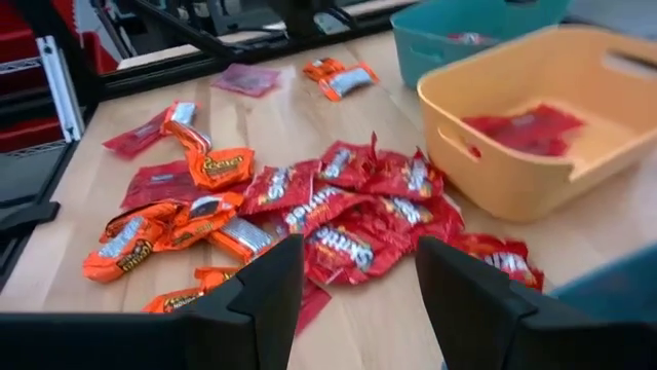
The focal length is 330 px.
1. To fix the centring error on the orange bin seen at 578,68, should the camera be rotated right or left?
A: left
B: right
B
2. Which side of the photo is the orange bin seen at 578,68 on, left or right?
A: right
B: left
A
